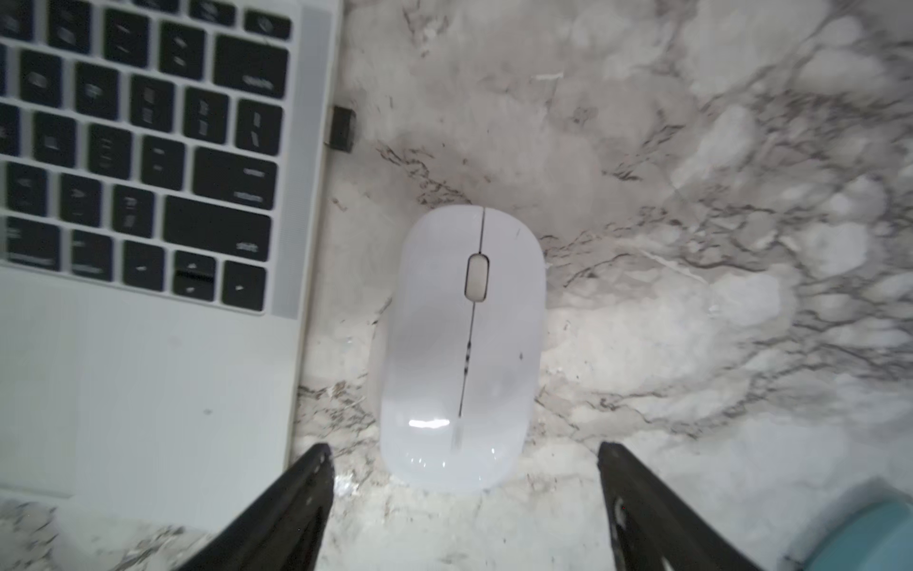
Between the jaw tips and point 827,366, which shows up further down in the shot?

In the shot, the jaw tips appear further down.

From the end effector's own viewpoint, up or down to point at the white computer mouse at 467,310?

In the picture, up.

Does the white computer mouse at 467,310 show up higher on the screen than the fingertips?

Yes.

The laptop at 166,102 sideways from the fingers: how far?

Should be 10.6 centimetres left.

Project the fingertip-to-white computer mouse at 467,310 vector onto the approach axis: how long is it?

3.5 centimetres or so.

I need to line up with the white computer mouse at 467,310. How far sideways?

Estimate: 0.2 centimetres right.

